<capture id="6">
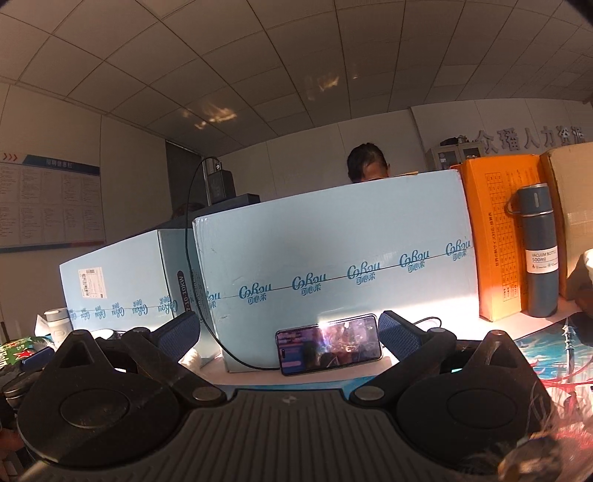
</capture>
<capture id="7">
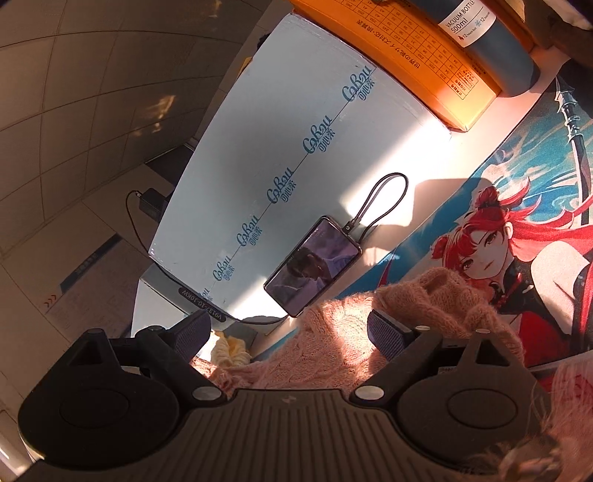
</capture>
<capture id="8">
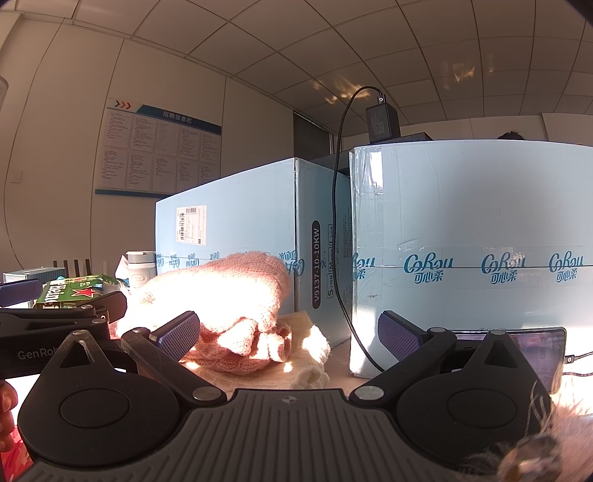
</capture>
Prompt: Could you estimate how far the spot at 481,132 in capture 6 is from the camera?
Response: around 3.27 m

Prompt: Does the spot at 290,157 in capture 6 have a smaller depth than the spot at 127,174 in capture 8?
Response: nope

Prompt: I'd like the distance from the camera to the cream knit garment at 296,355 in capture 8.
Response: around 0.24 m

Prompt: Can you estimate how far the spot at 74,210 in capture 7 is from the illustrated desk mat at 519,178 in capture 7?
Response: around 3.30 m

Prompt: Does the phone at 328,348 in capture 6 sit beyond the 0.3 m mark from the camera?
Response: yep

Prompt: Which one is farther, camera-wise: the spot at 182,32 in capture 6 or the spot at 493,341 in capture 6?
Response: the spot at 182,32 in capture 6

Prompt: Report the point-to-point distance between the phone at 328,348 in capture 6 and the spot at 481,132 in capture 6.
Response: around 4.56 m

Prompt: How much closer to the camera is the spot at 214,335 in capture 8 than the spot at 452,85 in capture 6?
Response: 2.63 m

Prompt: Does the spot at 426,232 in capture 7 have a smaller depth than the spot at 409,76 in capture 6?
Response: yep

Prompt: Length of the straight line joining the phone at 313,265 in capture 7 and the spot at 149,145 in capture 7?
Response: around 3.62 m

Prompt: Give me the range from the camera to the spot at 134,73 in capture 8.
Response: around 1.72 m

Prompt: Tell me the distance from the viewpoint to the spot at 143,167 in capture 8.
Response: around 1.90 m

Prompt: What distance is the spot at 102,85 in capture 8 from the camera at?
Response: around 1.53 m

